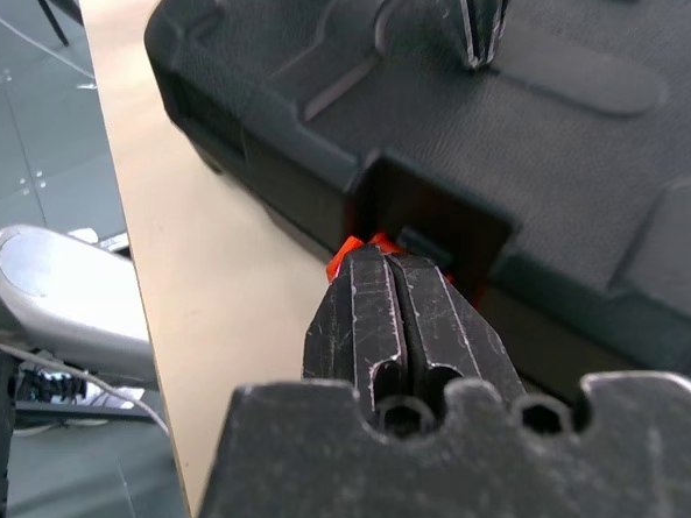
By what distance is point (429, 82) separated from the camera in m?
0.128

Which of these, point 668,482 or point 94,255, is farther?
point 94,255

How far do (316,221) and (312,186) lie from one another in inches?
0.60

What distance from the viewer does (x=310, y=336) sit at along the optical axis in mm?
71

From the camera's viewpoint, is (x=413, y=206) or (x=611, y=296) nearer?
(x=611, y=296)

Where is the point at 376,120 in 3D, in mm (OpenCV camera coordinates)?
(9, -37, 123)

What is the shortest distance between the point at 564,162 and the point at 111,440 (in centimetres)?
105.1

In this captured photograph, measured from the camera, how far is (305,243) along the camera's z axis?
16.3 cm

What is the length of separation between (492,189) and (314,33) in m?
0.076

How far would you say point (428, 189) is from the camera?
0.370 ft

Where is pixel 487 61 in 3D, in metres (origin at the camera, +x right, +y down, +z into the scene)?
(0.040, -0.056, 0.129)

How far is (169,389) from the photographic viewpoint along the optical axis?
159 mm

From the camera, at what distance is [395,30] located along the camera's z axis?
138 millimetres

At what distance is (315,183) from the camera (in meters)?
0.124

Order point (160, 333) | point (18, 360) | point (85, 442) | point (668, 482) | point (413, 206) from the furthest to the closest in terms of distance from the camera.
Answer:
1. point (85, 442)
2. point (18, 360)
3. point (160, 333)
4. point (413, 206)
5. point (668, 482)

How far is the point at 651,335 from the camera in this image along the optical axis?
9.1 centimetres

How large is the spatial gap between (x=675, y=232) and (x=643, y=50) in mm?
64
